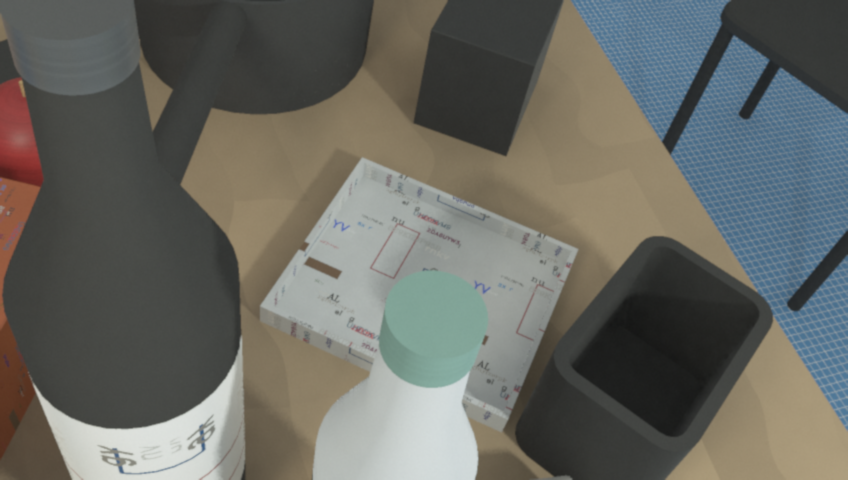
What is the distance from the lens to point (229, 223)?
0.553 meters

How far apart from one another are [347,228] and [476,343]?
31.7 cm

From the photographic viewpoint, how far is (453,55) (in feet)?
1.878

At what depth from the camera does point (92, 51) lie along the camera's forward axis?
0.207m

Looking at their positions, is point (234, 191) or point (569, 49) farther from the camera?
point (569, 49)

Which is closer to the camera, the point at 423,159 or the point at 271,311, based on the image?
the point at 271,311

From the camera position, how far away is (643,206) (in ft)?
2.011

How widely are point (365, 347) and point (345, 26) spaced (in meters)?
0.218

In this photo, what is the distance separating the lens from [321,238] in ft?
1.812

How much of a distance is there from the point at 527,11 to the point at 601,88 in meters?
0.120

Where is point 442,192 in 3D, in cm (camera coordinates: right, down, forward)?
(1.2, -3.0, 57.3)

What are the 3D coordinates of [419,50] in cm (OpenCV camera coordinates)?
(-0.3, -14.4, 67.9)

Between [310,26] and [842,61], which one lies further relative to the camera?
[842,61]

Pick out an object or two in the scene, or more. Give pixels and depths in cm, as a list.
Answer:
- bottle (118, 265): 25.9 cm
- tray (404, 240): 56.1 cm

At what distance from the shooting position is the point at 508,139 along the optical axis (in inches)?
23.99

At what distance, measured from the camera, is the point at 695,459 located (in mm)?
500

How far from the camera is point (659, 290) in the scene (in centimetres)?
50.6

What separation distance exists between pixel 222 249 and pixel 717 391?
0.256 metres
